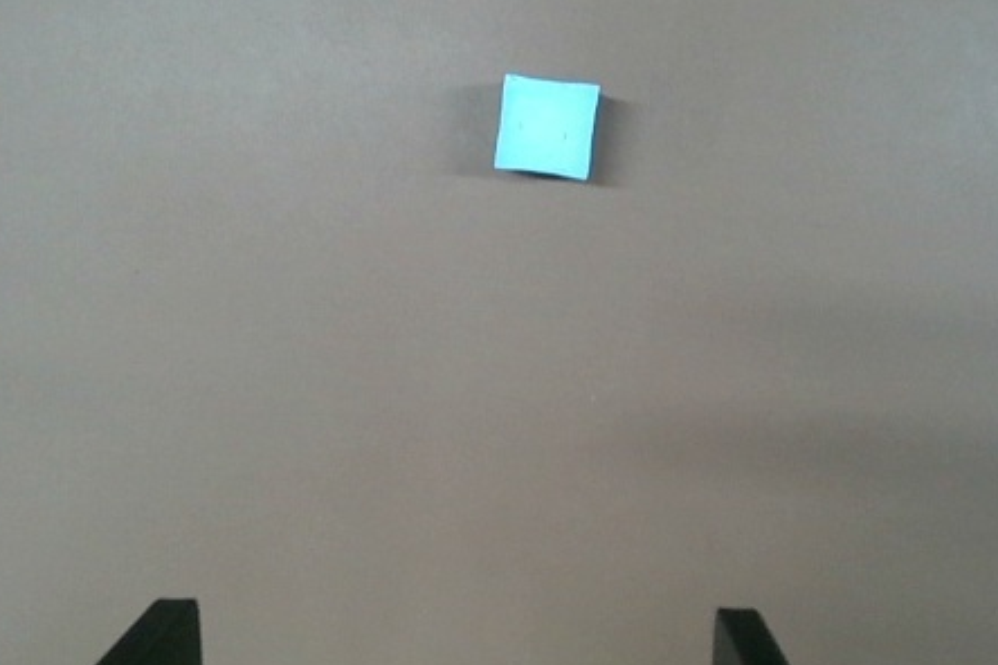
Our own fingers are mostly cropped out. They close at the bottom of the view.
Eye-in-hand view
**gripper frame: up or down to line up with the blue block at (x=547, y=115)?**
up

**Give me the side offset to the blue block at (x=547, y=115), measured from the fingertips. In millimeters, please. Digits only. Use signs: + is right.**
+32

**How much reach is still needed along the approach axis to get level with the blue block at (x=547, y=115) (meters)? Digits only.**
0.406

